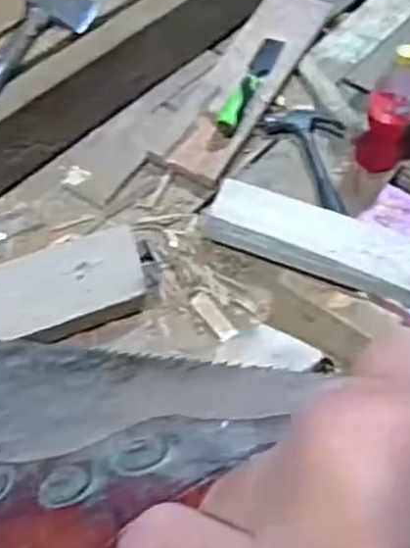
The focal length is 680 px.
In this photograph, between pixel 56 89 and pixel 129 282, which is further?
pixel 56 89

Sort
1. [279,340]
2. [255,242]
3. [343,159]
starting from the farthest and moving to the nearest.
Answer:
[343,159]
[255,242]
[279,340]

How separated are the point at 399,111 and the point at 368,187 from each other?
12.8cm

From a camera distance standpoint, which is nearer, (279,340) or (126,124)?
(279,340)

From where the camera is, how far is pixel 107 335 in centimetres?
87.4

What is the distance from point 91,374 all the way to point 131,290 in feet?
1.926

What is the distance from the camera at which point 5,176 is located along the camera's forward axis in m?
0.986

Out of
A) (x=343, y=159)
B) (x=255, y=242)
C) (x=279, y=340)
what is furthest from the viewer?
(x=343, y=159)

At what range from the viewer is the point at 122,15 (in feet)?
3.479

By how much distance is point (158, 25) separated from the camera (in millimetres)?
1059

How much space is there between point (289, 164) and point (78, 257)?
363 millimetres

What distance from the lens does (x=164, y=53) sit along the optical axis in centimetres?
104.7

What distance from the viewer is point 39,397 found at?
0.250m

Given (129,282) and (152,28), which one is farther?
(152,28)

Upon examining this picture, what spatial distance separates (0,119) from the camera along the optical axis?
3.060ft

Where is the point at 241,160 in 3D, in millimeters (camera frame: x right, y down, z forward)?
(56, -176, 1037)

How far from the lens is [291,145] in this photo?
3.417 feet

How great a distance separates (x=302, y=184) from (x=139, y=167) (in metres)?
0.247

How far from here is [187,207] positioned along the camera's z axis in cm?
98.3

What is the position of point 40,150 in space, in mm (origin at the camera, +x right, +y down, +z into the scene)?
(-249, -186, 1005)

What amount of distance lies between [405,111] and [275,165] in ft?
0.672

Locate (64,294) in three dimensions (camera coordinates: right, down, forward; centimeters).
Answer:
(-17.2, 2.4, 83.1)

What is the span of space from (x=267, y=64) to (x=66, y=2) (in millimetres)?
344
